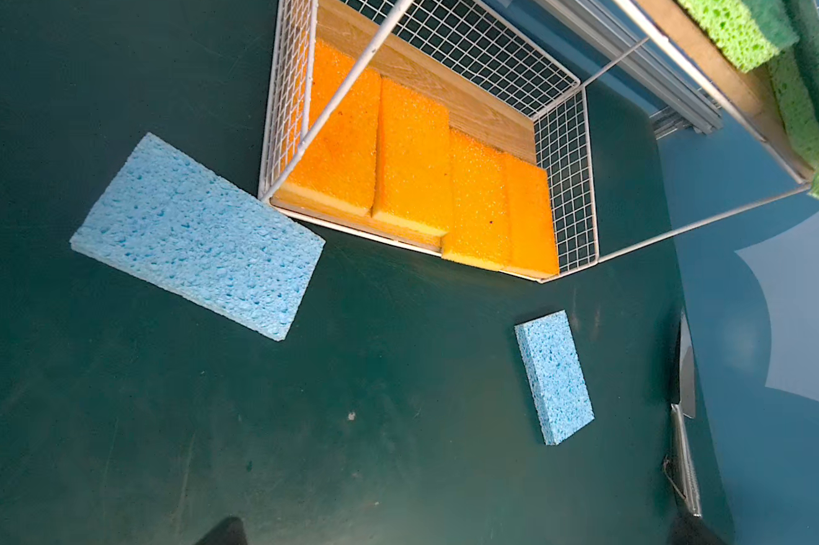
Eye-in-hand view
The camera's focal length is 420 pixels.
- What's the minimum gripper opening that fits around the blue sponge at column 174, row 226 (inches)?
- It measures about 2.8 in.
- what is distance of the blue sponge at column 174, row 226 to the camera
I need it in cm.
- About 24.3 cm.
